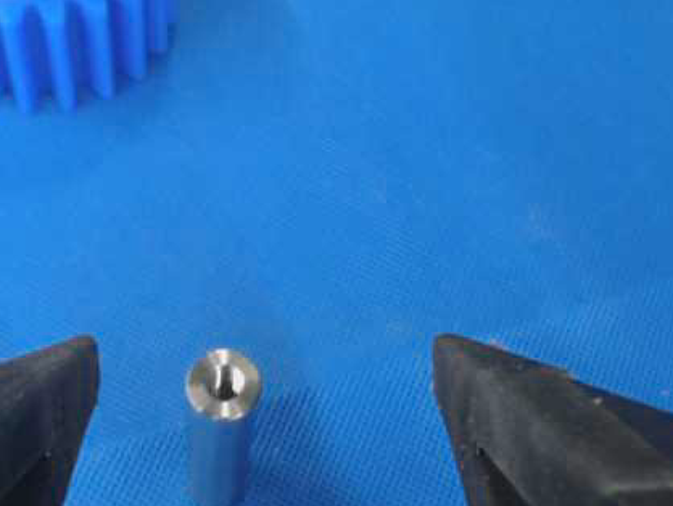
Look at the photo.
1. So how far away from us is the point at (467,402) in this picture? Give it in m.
0.14 meters
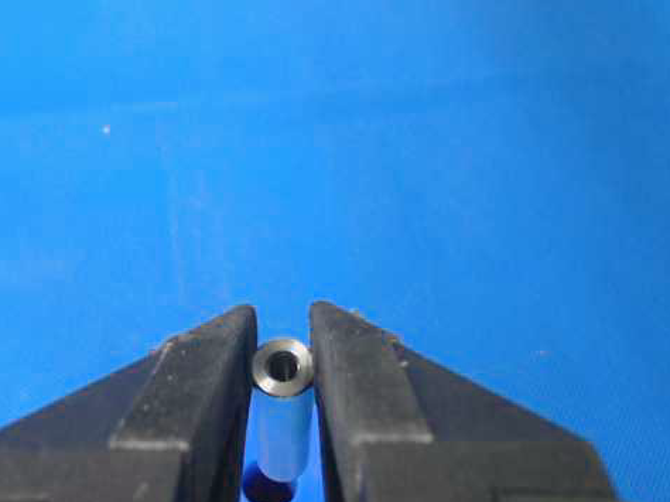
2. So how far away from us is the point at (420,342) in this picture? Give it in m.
0.29 meters
